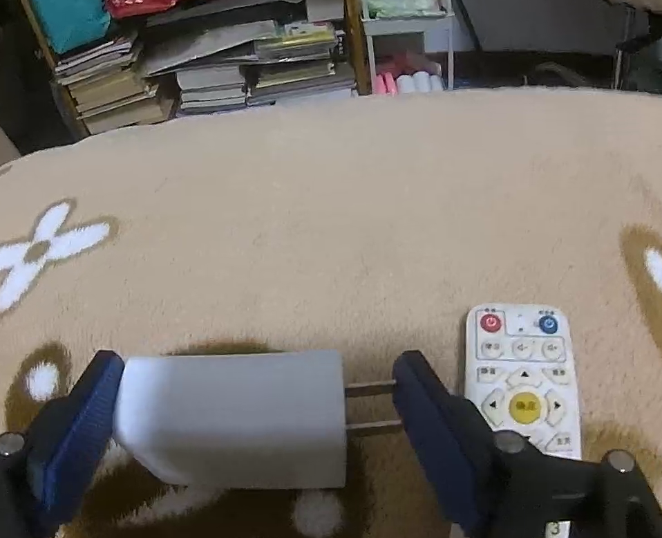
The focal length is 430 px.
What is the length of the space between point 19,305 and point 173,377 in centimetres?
14.5

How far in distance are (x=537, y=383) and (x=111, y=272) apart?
19.6cm

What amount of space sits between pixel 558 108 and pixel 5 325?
14.99 inches

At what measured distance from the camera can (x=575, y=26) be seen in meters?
1.04

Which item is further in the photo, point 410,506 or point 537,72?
point 537,72

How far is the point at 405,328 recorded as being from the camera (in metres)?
0.17

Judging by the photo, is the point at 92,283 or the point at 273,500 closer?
the point at 273,500

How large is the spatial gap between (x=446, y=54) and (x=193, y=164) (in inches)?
39.12

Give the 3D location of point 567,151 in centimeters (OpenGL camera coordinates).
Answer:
(15.2, 7.0, -23.2)

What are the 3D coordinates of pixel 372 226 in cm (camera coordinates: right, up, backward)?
(2.0, 2.0, -20.3)

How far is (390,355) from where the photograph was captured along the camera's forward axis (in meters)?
0.16

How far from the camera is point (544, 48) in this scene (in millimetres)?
1100

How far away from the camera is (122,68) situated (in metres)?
0.76

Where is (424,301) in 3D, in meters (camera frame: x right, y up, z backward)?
(0.039, -0.013, -0.173)

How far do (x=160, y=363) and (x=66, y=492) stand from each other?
4.9 cm

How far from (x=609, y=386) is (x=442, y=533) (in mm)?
85

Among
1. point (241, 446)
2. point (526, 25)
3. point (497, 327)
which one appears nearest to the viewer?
point (241, 446)

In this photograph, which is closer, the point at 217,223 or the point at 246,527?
the point at 246,527

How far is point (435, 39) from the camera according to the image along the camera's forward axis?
39.56 inches

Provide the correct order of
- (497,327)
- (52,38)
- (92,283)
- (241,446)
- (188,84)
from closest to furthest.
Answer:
(241,446), (497,327), (92,283), (52,38), (188,84)

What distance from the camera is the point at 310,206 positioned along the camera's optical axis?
216 mm

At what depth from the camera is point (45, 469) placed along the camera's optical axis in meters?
0.06

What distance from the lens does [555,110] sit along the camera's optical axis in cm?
26.6
